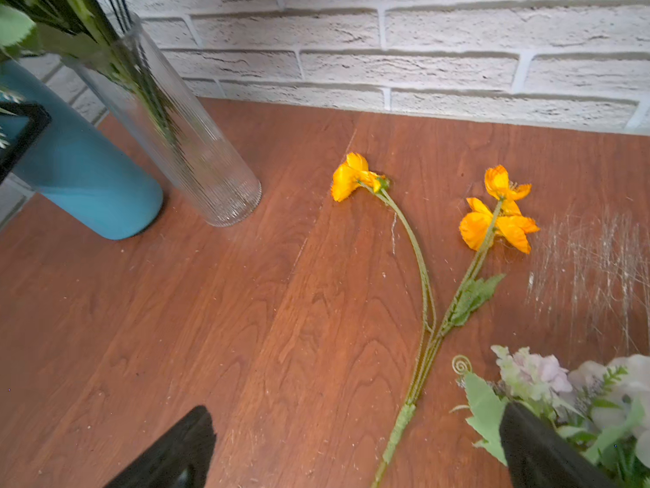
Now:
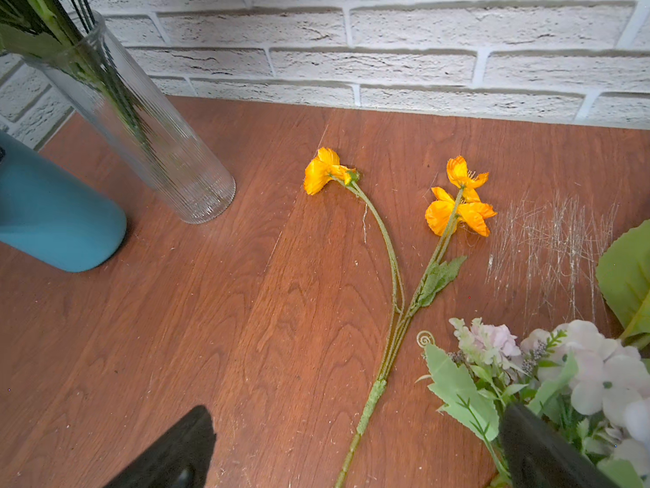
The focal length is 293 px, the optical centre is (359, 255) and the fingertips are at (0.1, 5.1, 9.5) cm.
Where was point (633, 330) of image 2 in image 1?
out of view
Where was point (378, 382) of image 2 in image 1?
[407, 407]
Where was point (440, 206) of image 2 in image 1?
[476, 218]
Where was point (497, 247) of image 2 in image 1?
[539, 265]
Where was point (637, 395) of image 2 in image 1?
out of view
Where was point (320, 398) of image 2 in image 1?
[343, 418]
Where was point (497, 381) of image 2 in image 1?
[544, 419]
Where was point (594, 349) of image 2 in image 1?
out of view
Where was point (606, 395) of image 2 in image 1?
out of view
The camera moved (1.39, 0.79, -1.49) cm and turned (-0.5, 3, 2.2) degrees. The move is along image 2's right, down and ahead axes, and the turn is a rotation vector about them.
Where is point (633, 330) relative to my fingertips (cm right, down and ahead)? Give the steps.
Match in image 1: out of view, so can't triangulate
Depth by eye ≈ 23.3 cm
Right of the camera ≈ 21.9 cm
Down from the camera ≈ 5.6 cm
Offset = (right, down, depth) − fingertips = (21.9, 5.6, 23.3) − (0.1, 5.1, 9.5) = (21.8, 0.5, 13.8) cm
Between the fingers? no
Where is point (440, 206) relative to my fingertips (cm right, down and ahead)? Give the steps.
Match in image 1: (476, 218)
Lens distortion: small
Corrected for the turn = (476, 218) rotated by (0.5, -3, -2.2) degrees = (457, 212)
Disparity in x = 457 − 440 = 17 px
Pixels from centre = 457 − 359 = 98 px
Depth = (focal length × move right − pixels from centre × move ahead) / disparity = (293 × 1.39 − 98 × (-1.49)) / 17 = (407.27 − (-146.02)) / 17 = 553.29 / 17 = 32.5 cm
Right of the camera ≈ 9.0 cm
Down from the camera ≈ -5.0 cm
Offset = (right, down, depth) − fingertips = (9.0, -5.0, 32.5) − (0.1, 5.1, 9.5) = (8.9, -10.1, 23.0) cm
Between the fingers? no
